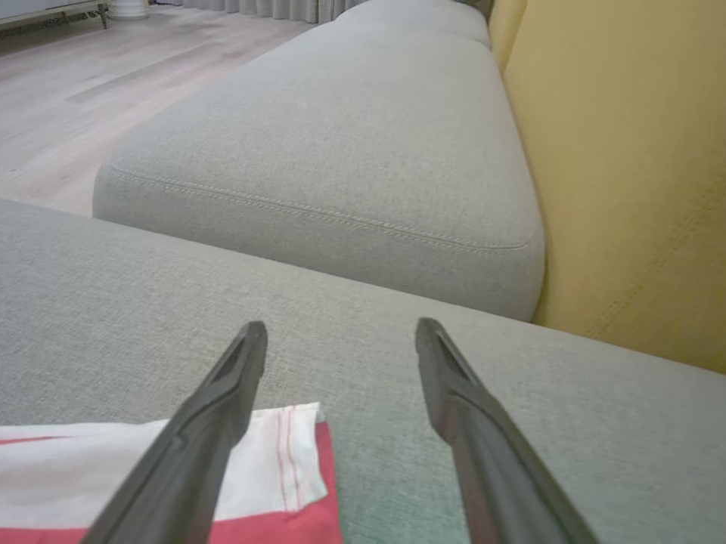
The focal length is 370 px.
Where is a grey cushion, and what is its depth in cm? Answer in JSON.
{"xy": [337, 167], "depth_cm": 42.2}
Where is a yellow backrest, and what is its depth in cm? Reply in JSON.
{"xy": [663, 89], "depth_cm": 30.0}
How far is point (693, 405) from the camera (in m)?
0.218
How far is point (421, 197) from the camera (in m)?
0.403
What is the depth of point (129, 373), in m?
0.186
